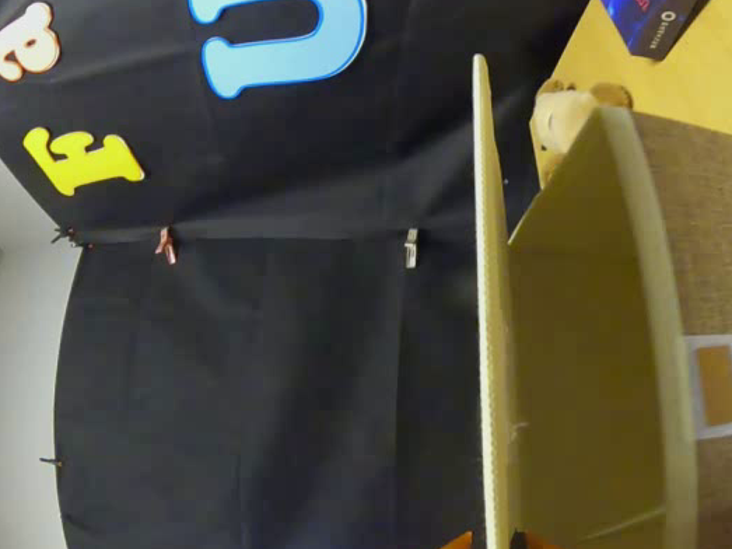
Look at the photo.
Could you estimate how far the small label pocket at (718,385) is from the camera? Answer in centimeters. 11.7
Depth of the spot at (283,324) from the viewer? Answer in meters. 1.149
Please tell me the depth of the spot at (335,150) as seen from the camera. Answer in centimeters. 103.9
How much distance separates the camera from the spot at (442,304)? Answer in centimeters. 109.5
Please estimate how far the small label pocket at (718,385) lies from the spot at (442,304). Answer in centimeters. 98.1
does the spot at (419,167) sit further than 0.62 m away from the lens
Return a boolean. True
